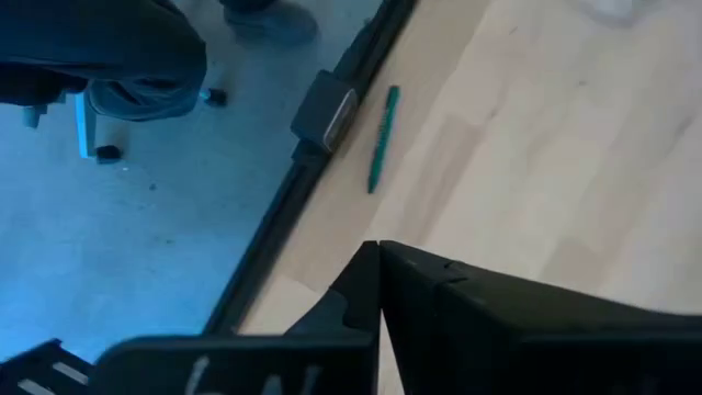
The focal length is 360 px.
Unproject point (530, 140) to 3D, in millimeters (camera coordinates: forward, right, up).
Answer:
(289, 147, 46)

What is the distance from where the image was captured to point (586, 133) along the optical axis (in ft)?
0.941

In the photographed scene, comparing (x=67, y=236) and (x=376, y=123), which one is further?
(x=67, y=236)

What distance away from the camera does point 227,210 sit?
77.6 centimetres

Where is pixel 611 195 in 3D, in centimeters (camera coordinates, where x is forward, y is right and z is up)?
(28.6, 21.2, 0.1)

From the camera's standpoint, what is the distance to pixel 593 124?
28.6 centimetres

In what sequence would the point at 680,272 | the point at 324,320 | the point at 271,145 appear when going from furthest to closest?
the point at 271,145, the point at 680,272, the point at 324,320

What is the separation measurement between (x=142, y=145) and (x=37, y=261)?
36.3 cm

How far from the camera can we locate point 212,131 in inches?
30.66

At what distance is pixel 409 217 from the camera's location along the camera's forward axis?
0.293 m

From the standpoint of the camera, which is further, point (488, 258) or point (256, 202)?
point (256, 202)

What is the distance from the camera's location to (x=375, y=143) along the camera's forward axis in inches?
11.62

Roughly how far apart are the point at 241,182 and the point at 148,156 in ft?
0.735

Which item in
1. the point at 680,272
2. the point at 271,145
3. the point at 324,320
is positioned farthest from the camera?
the point at 271,145

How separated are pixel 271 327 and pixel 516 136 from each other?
258 mm

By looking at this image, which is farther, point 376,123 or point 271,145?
point 271,145

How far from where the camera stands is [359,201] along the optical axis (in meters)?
0.295

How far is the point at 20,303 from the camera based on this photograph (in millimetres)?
810

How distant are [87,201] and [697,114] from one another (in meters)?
1.020

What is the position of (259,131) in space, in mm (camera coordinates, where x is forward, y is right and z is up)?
(770, -199, 143)

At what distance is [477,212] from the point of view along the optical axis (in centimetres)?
29.0

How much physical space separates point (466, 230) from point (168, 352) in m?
0.281

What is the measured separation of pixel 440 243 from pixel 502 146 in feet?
0.309
